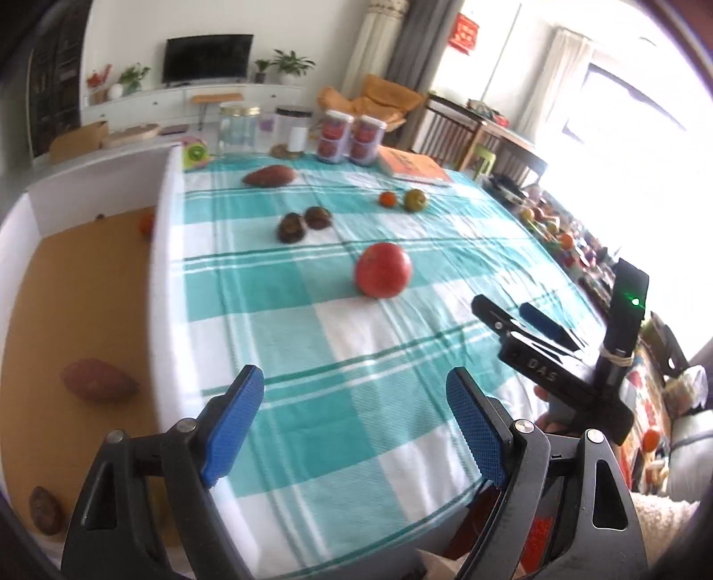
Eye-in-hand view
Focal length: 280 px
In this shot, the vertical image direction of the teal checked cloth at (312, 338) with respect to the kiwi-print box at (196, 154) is down.
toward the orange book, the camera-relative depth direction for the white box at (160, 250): farther
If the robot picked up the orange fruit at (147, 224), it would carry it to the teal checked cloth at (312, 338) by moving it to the right in the frame.
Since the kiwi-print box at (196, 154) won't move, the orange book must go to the left in the image to meet it.
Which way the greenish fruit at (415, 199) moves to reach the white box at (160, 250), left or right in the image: left.
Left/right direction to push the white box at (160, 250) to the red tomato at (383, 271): right.
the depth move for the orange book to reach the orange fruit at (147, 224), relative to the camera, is closer
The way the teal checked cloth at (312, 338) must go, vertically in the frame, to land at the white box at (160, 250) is up.
